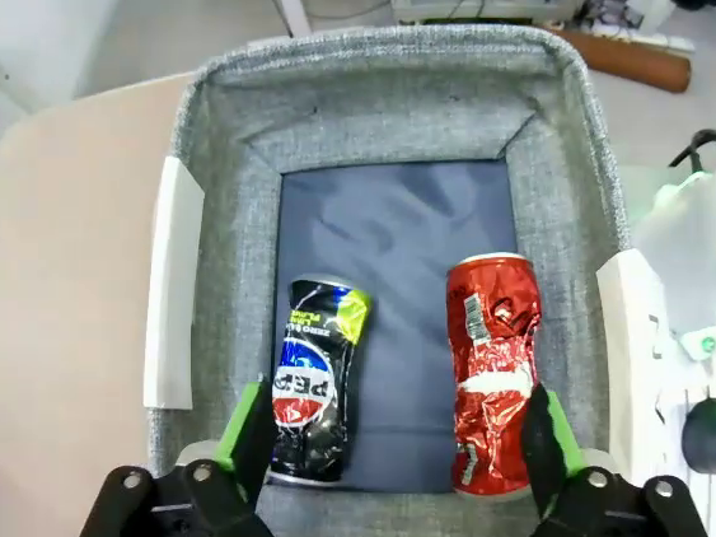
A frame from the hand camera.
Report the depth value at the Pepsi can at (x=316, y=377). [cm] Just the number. 24.1
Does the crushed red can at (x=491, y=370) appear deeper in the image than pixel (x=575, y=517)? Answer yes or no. yes
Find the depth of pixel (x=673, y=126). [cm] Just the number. 112.4
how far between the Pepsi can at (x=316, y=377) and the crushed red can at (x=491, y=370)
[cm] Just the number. 9.2
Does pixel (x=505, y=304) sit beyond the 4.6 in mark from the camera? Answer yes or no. yes
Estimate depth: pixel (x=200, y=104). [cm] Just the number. 24.7
